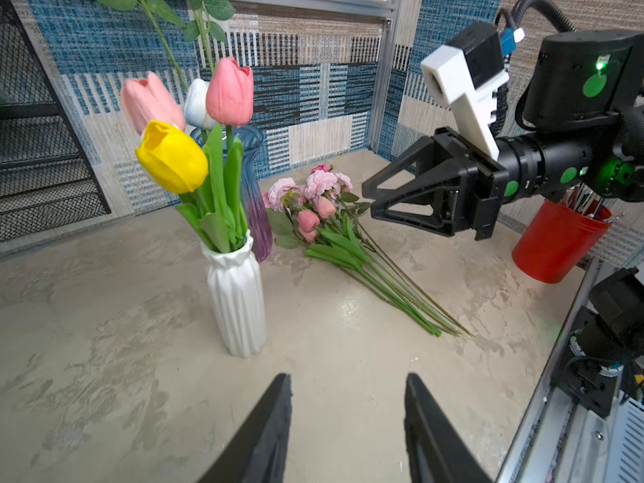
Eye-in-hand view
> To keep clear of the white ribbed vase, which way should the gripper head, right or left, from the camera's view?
Right
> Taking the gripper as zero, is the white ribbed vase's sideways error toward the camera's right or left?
Left
